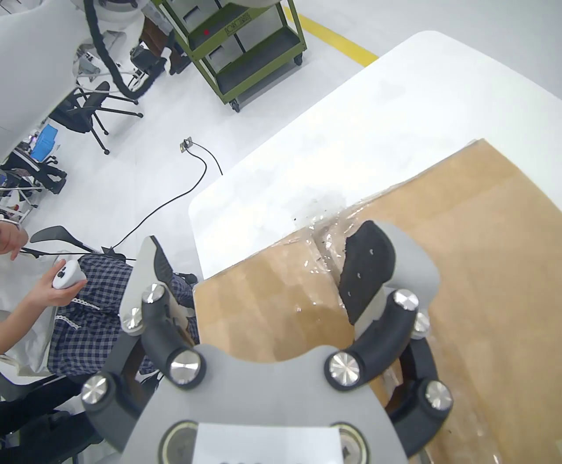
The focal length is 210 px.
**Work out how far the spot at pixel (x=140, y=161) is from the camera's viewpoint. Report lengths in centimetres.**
189.0

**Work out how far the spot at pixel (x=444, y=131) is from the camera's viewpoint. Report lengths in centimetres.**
27.4

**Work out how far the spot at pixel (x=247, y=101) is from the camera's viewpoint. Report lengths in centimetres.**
151.4

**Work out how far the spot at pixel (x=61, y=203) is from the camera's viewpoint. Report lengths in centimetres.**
238.7

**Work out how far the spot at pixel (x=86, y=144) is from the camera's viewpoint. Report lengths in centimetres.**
263.5

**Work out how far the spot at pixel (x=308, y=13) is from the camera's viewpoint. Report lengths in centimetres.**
164.6

